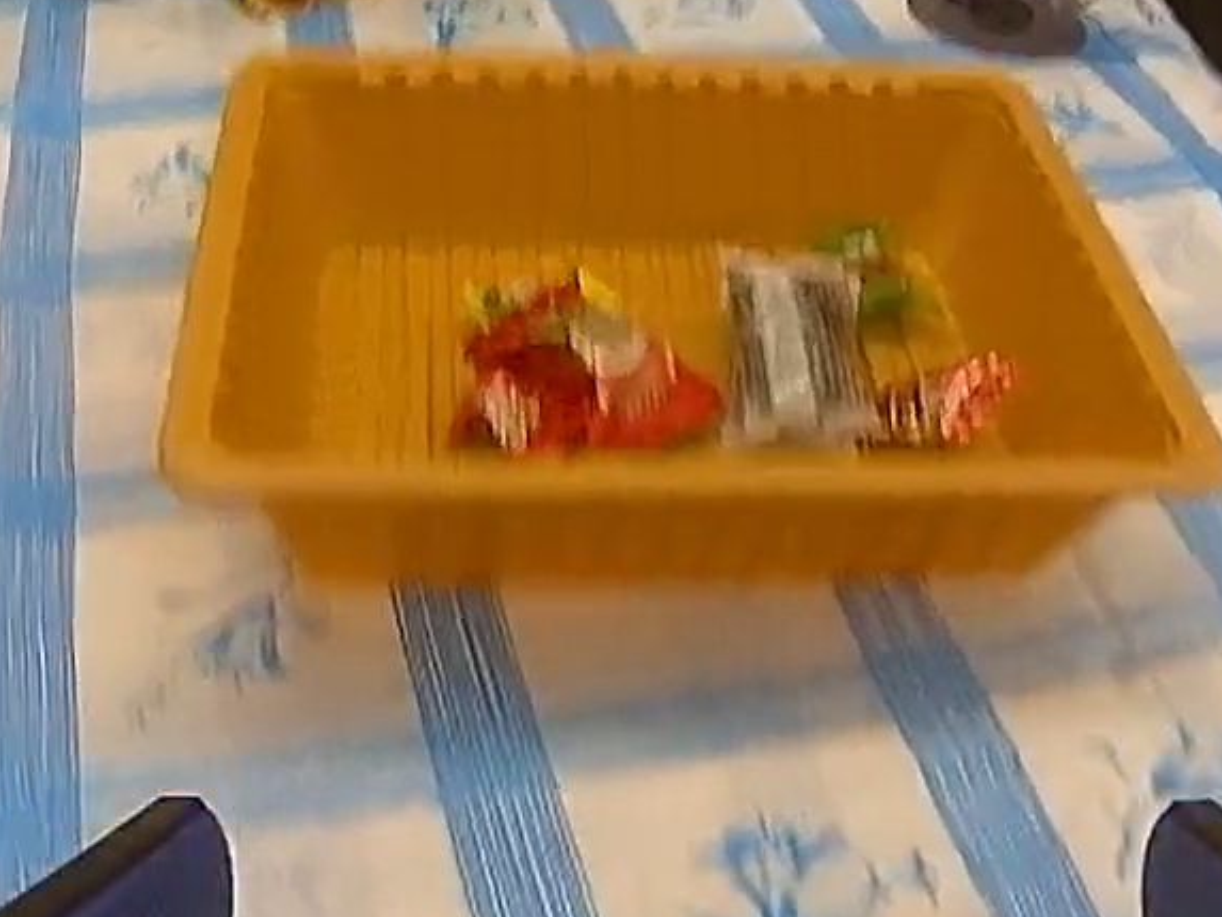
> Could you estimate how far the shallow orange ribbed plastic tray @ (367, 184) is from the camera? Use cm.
53.1 centimetres
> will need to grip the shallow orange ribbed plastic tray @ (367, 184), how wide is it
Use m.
0.275 metres
